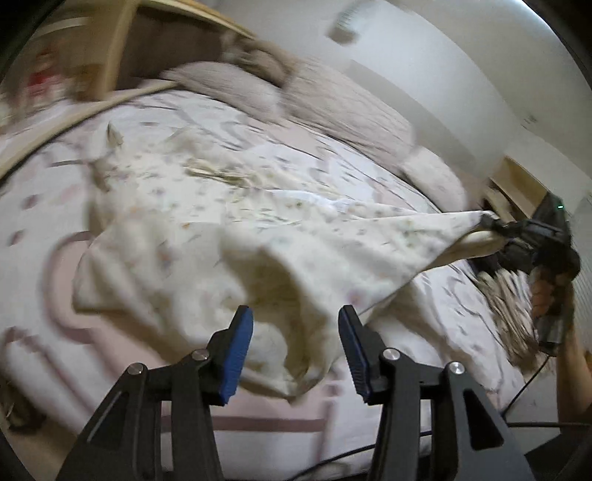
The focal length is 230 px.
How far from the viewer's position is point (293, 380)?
0.514ft

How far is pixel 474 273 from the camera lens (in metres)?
0.585

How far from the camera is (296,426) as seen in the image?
0.133 metres

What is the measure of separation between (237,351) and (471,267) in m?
0.821

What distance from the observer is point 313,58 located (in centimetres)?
73.1

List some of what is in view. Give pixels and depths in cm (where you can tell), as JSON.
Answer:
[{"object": "bed cover", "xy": [462, 303], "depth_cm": 39.7}, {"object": "cream floral garment", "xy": [229, 222]}]

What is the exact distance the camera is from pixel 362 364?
0.072 m

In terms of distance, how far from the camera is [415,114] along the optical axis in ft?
3.477

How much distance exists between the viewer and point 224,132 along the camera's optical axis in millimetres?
438

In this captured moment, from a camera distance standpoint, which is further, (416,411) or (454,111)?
(454,111)

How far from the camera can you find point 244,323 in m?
0.099

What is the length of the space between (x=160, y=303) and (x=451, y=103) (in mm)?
1683

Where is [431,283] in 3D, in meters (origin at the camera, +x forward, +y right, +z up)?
(0.388, 0.272, -0.058)

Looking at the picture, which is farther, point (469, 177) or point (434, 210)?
point (469, 177)

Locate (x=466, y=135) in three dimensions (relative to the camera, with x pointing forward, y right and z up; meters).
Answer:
(1.071, 1.190, 0.815)

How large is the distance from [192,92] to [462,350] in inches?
35.63

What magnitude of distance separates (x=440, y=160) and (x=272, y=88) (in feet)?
2.749

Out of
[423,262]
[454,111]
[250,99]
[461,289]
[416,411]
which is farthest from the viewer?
[454,111]
